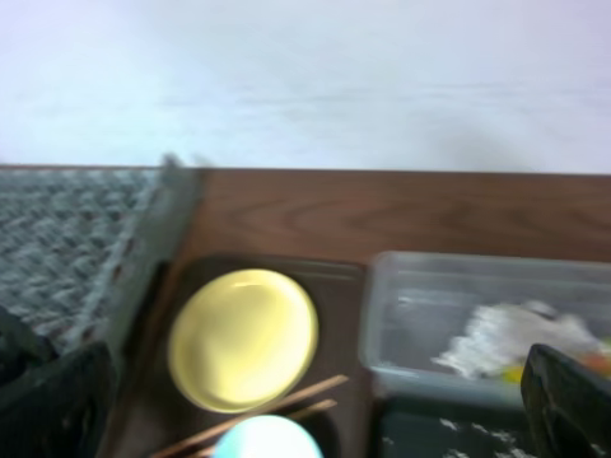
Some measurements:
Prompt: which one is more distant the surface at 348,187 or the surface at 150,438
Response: The surface at 348,187.

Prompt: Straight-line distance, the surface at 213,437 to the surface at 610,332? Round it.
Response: ~46 cm.

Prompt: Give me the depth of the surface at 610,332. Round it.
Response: ~44 cm.

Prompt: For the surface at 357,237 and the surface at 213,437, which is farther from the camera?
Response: The surface at 357,237.

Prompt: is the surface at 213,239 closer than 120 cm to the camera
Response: Yes.

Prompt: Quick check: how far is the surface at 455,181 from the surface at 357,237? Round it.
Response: ~18 cm.

